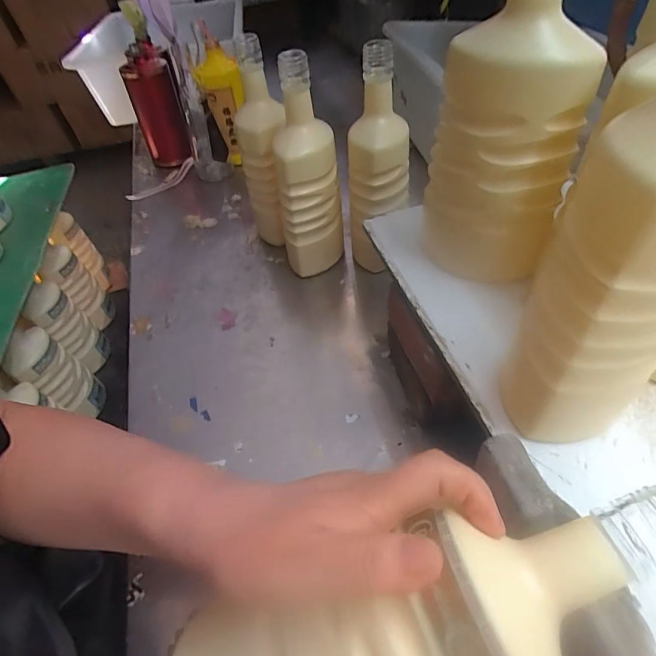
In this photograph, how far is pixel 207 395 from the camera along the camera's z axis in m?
0.465

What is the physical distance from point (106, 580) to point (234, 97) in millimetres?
638

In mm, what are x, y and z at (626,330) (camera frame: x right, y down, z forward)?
(139, 1, 199)

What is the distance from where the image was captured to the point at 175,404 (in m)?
0.458

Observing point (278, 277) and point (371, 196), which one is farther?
point (278, 277)

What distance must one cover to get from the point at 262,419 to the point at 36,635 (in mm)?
241

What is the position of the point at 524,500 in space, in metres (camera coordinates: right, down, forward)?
(0.102, 0.089, 0.223)

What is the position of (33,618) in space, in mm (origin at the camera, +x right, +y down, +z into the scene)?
(-166, 164, 242)

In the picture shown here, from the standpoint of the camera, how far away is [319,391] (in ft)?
1.528

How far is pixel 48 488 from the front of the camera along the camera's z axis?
0.257m

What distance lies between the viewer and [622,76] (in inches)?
9.53

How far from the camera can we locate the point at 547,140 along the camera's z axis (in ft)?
0.954

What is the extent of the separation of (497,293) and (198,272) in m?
0.407

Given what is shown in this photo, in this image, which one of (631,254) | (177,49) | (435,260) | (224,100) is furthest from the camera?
(224,100)

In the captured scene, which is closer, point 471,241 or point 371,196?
point 471,241

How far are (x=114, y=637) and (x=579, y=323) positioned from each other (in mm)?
385

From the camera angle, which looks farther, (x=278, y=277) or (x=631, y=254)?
(x=278, y=277)

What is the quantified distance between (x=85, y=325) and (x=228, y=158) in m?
0.398

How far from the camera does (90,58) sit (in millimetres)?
723

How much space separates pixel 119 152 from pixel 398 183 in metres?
1.426

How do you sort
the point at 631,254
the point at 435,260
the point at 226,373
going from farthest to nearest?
1. the point at 226,373
2. the point at 435,260
3. the point at 631,254

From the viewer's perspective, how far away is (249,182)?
21.55 inches

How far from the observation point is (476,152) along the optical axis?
31.0 cm
